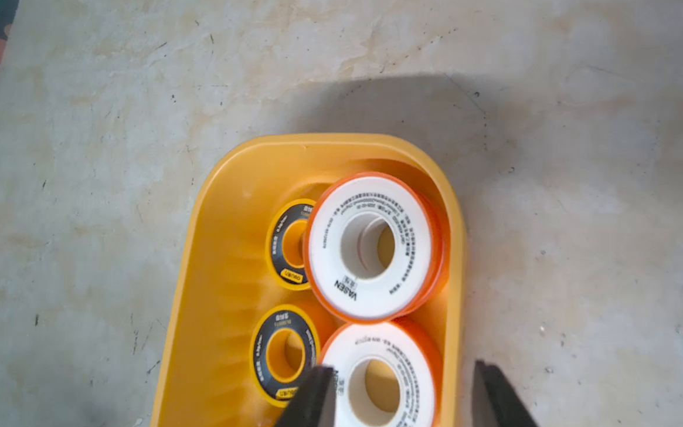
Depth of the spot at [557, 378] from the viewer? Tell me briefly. I'd say 20.2 cm.
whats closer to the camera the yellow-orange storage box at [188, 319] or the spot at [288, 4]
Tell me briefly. Going with the yellow-orange storage box at [188, 319].
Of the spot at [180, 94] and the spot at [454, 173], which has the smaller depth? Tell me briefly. The spot at [454, 173] is the nearer one.
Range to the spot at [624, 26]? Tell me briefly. It's about 19.9 cm away.
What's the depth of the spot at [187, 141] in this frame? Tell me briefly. About 35.5 cm.
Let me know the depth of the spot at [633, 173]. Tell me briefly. About 19.3 cm.
